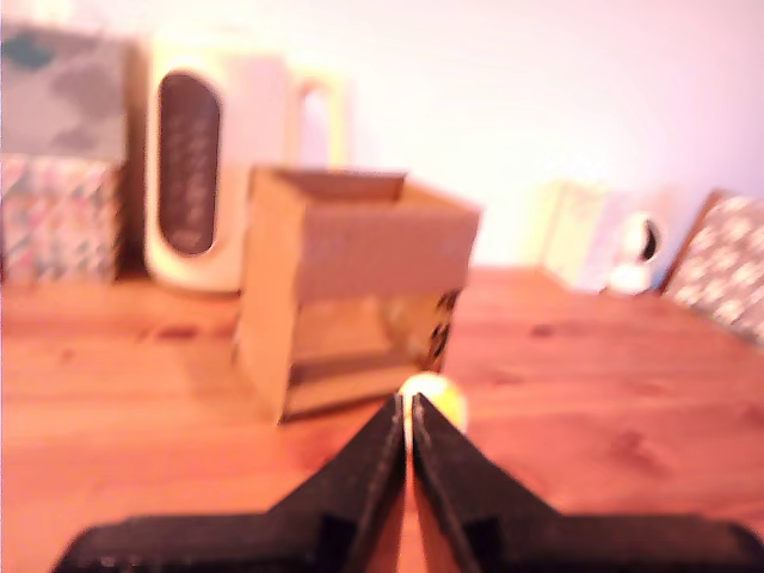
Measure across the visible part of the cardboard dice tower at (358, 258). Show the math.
Actual size ≈ 19.3 cm
Edges: (345, 403), (367, 174)
Size in the image = √((367 - 345)² + (403 - 174)²) = 230 px
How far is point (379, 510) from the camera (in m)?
0.081
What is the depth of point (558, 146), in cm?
81.1
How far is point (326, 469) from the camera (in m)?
0.090
